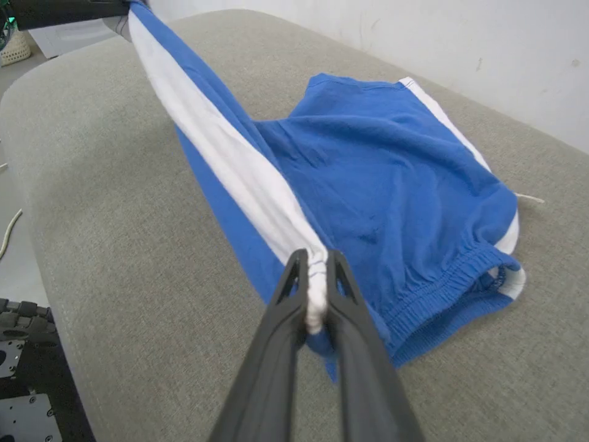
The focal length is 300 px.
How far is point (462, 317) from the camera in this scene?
17.5cm

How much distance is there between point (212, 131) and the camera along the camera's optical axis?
0.138 m

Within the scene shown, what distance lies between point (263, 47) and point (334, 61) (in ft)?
0.361

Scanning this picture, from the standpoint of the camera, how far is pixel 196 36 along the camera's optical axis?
1.557ft

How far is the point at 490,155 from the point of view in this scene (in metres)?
0.281

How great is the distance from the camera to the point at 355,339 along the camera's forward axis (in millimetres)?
67

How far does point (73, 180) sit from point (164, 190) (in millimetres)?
110

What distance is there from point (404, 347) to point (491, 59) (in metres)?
0.464

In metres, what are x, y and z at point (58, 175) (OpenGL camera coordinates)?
(-0.239, 0.046, -0.320)

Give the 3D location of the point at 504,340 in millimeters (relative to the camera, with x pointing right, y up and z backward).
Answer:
(128, -73, -172)

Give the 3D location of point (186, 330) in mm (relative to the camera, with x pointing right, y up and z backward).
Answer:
(-71, -72, -205)

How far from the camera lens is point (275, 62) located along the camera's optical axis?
41.4 centimetres

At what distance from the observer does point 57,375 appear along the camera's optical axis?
1.334 feet

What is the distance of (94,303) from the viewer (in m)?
0.239

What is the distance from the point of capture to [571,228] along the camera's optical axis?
0.722 ft

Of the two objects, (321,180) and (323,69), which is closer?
(321,180)

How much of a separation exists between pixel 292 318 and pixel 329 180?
187mm

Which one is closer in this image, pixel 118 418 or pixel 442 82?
pixel 118 418

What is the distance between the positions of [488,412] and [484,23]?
19.35 inches

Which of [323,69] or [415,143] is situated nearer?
[415,143]

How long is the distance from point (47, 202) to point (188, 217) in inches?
6.28

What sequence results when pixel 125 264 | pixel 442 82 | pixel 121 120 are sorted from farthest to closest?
pixel 442 82 → pixel 121 120 → pixel 125 264

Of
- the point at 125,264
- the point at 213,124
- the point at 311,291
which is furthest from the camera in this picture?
the point at 125,264
